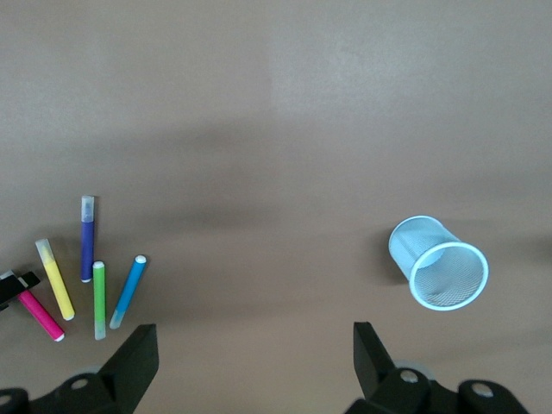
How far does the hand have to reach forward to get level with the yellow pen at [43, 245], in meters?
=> Approx. 0.31 meters
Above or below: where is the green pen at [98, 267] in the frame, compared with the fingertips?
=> Above
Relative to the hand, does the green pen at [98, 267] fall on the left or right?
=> Left
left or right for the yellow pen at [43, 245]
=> Left
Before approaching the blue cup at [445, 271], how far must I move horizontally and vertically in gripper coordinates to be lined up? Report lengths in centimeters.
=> 24 centimeters to the right, then 6 centimeters down
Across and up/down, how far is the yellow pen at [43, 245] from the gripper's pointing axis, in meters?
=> 0.32 meters to the left, then 0.03 meters down
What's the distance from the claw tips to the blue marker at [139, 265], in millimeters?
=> Approx. 366 millimeters
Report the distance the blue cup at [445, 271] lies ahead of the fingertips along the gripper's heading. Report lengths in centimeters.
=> Approx. 28 centimeters
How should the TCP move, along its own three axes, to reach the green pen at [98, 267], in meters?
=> 0.25 meters to the left, then 0.06 meters down, then 0.31 meters forward
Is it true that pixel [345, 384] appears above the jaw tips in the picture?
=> No
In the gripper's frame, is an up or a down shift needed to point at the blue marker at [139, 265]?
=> Down
